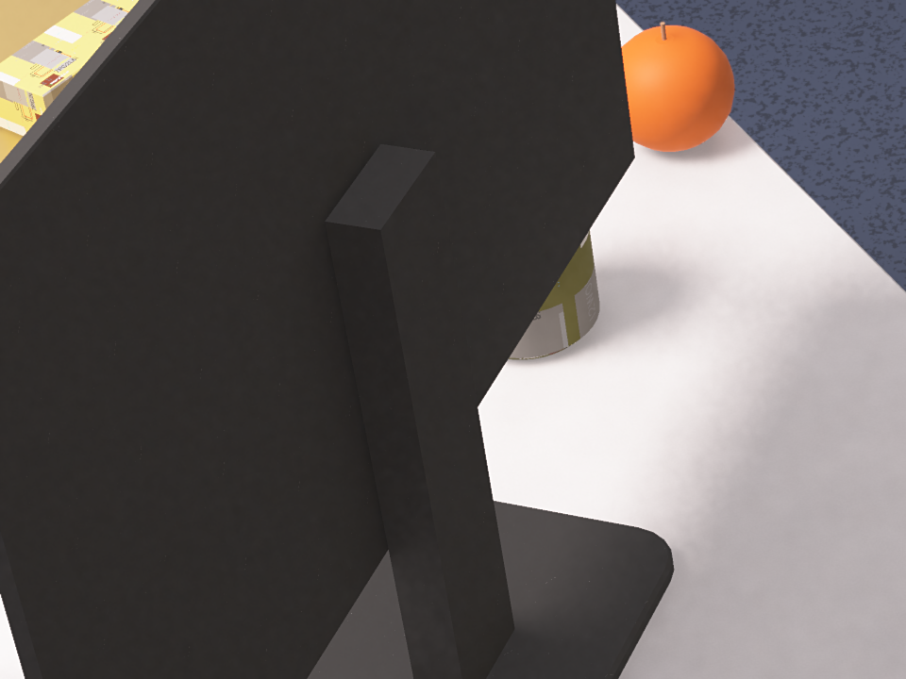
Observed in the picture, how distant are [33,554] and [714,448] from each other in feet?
1.773

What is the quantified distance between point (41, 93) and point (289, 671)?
60.3cm

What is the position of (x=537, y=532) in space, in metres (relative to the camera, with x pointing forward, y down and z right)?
(1.641, 0.092, 0.040)

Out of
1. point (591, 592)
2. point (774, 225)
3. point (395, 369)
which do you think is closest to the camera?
point (395, 369)

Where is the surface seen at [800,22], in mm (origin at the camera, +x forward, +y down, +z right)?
(3098, -285, 312)

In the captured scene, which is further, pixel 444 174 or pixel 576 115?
pixel 576 115

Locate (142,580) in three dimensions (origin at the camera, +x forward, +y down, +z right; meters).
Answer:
(1.303, 0.091, -0.117)

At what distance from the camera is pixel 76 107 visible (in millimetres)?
1203

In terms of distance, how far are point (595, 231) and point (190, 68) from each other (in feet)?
1.942

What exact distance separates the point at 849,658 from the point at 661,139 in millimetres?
397

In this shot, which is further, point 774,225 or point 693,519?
point 774,225

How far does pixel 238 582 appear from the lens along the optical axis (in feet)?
4.521

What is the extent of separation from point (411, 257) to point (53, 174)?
25.6cm

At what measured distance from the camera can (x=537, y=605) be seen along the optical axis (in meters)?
1.600

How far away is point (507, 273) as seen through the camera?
62.46 inches

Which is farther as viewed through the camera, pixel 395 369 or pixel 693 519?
pixel 693 519

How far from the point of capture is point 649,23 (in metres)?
3.130

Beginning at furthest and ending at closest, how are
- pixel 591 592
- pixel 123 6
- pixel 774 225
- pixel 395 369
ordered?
pixel 123 6
pixel 774 225
pixel 591 592
pixel 395 369

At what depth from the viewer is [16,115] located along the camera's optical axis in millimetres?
1974

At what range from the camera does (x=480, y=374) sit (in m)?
1.576

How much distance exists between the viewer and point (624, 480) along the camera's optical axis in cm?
167.7

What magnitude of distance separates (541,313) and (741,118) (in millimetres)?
1286

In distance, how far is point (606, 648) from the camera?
5.157 ft
